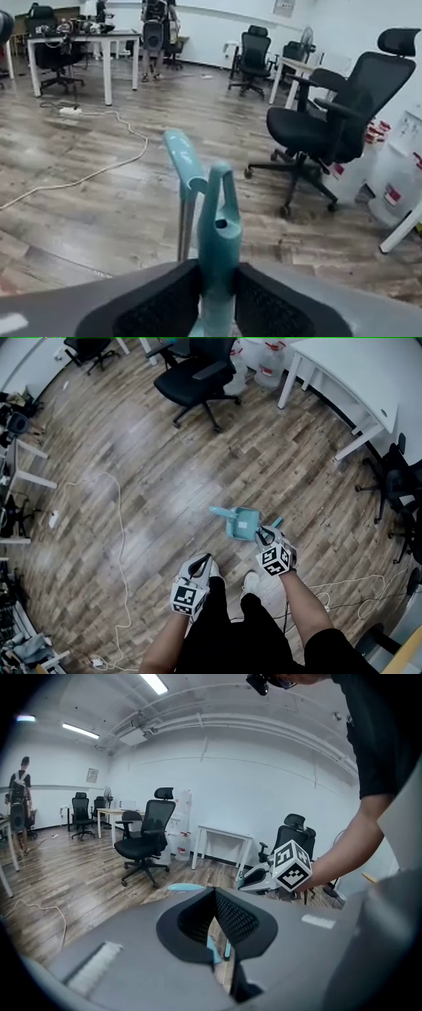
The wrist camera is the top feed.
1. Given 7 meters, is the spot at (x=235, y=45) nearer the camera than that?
Yes.
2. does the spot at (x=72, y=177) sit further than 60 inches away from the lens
No.
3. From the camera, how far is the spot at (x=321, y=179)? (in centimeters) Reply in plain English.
The distance from the camera to the spot at (x=321, y=179) is 144.9 centimeters.
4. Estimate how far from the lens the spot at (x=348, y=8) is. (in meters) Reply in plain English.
In this image, the depth of the spot at (x=348, y=8) is roughly 2.293 meters.
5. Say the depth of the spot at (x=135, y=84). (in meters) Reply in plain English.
The estimated depth of the spot at (x=135, y=84) from the camera is 2.664 meters.
